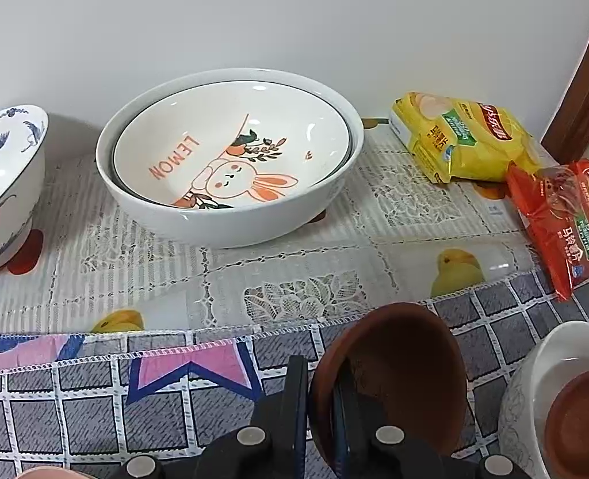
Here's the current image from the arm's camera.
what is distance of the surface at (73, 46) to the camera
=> ~24.6 centimeters
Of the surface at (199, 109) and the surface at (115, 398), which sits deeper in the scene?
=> the surface at (199, 109)
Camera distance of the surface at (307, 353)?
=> ~20.3 centimeters
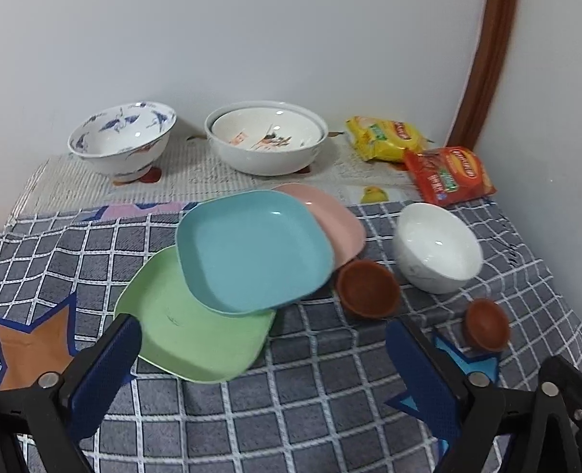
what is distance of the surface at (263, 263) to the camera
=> ~29.6 centimeters
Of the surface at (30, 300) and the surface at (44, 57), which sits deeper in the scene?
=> the surface at (44, 57)
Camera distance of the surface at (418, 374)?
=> ~8.3 centimeters
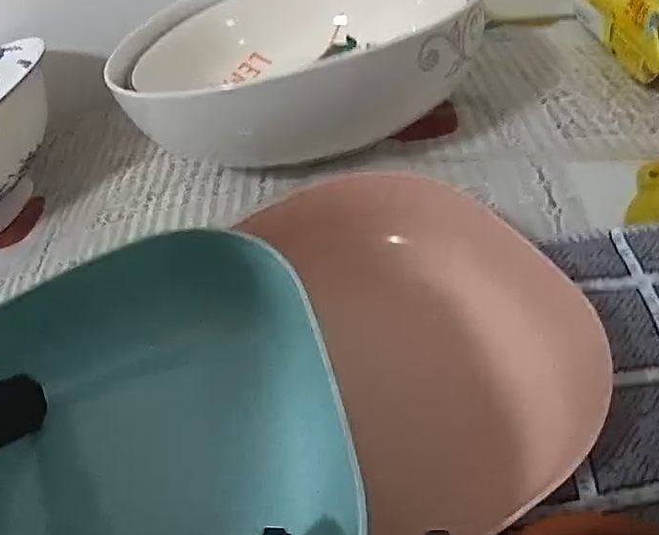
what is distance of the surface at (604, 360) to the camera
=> ~14.4 centimeters
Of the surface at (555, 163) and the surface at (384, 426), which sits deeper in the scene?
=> the surface at (555, 163)
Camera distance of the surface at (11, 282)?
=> ~28.9 centimeters
